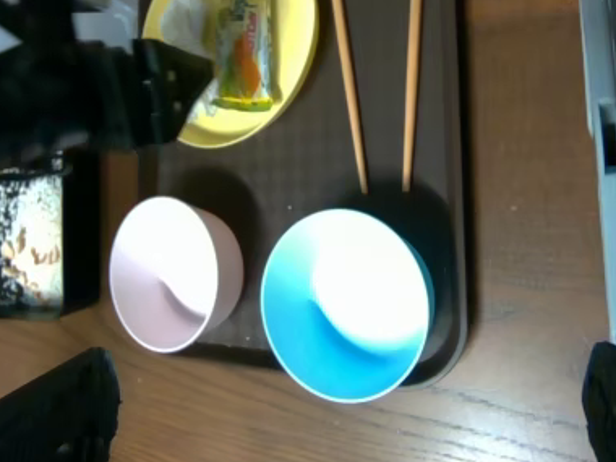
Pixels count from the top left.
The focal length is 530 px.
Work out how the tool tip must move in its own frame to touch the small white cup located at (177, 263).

left: 5.6 inches / down: 6.6 inches / forward: 12.4 inches

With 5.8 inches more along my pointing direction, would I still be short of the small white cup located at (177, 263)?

yes

